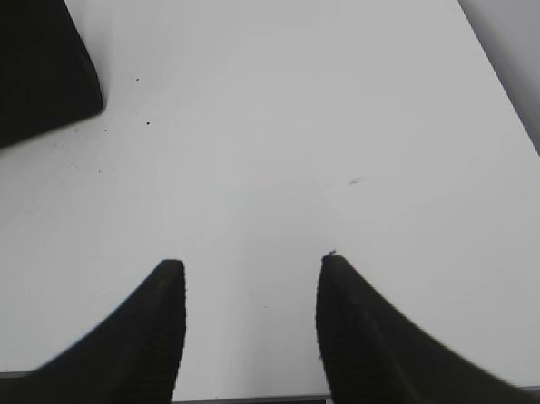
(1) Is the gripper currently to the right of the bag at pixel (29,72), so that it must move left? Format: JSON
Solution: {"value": true}
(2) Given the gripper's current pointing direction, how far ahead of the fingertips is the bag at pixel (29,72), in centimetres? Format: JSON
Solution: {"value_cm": 27.1}
